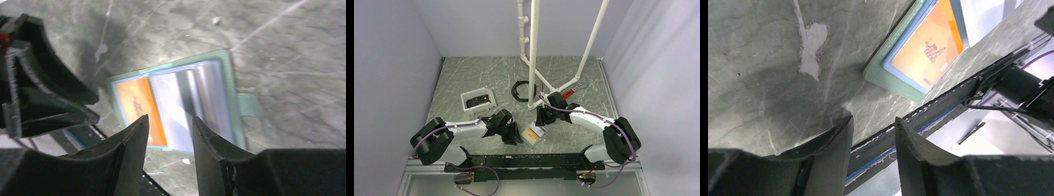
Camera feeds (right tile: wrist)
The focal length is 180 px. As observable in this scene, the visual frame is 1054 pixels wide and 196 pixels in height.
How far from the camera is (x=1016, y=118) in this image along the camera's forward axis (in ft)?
2.13

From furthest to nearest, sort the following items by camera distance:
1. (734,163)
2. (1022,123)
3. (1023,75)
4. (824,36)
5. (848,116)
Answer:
(1022,123) → (1023,75) → (848,116) → (824,36) → (734,163)

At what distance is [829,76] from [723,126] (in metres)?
0.06

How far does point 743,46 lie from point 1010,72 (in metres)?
0.41

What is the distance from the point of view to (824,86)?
0.363 ft

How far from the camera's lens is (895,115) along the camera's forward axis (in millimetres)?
201

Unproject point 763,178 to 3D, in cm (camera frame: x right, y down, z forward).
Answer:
(-2.6, 1.8, 3.9)

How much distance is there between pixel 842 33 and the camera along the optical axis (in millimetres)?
94

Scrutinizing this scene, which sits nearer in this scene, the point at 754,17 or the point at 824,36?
the point at 754,17

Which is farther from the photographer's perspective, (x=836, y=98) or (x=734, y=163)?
(x=836, y=98)

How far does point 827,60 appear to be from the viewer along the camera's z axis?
99 millimetres

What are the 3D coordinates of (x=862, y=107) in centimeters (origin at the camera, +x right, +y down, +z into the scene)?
(-1.5, 0.7, 15.0)

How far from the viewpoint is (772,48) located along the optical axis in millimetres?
78

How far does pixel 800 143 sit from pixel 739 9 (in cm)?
9.5

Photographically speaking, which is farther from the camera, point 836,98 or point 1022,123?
point 1022,123

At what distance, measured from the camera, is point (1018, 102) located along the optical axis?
0.34 m

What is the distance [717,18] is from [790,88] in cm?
4.3

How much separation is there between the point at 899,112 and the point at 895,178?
262mm

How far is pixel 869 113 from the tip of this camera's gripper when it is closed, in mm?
15

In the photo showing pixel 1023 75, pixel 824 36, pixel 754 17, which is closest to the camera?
pixel 754 17

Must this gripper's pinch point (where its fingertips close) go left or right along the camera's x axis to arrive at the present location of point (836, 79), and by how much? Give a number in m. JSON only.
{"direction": "left", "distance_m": 0.022}

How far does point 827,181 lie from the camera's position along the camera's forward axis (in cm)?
7.5

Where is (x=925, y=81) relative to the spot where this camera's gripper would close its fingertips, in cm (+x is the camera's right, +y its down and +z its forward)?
(4.9, -3.5, 1.9)

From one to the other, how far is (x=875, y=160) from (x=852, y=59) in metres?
0.18

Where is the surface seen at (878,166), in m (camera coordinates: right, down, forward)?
(-0.003, 0.103, 0.269)

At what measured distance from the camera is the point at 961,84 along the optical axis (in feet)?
0.91

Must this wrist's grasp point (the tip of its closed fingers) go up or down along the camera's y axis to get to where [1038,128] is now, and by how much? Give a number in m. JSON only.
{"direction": "down", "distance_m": 0.084}
